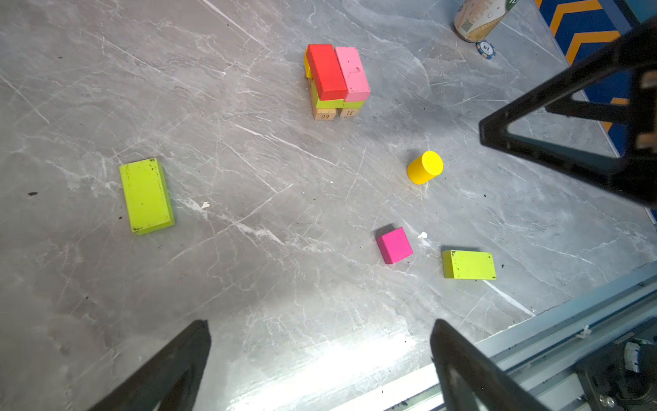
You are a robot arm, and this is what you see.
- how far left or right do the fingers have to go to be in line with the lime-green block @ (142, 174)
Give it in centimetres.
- left: 16.0 cm
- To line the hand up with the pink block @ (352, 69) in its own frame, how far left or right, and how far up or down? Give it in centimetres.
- right: 4.1 cm, up: 9.6 cm
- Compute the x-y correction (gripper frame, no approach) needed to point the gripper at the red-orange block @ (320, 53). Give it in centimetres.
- right: 0.4 cm, up: 11.0 cm
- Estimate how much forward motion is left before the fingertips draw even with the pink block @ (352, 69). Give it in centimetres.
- 24.1 cm
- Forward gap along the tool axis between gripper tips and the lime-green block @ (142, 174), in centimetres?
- 13.9 cm
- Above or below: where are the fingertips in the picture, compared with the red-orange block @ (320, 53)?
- below
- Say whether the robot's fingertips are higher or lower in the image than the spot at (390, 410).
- higher
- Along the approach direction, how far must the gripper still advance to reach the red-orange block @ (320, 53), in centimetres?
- 24.3 cm
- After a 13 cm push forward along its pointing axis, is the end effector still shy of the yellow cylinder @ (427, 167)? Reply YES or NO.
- YES
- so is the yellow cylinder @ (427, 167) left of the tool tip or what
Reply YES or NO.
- NO
